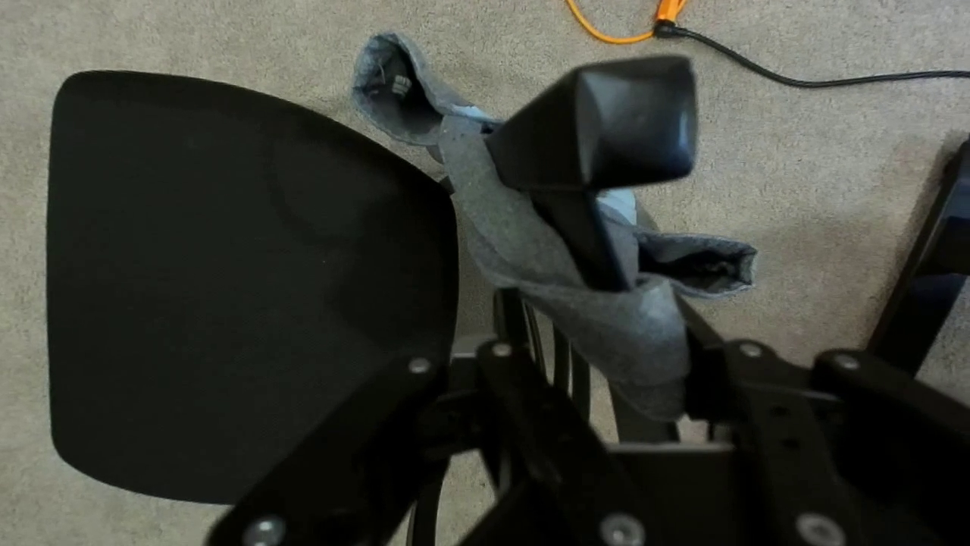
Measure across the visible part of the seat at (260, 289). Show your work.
True span: about 42.1 cm
Edges: (47, 283), (456, 296)
Span in the image = sqrt((456 - 47)^2 + (296 - 283)^2) = 409 px
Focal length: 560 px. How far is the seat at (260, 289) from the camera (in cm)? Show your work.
Depth = focal length * true span / span in the image = 560 * 42.1 / 409 = 57.6 cm
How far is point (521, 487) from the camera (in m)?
0.090
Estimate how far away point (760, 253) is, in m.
0.976
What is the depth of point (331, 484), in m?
0.086
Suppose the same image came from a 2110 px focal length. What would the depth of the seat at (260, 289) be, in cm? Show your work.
Depth = focal length * true span / span in the image = 2110 * 42.1 / 409 = 217.2 cm
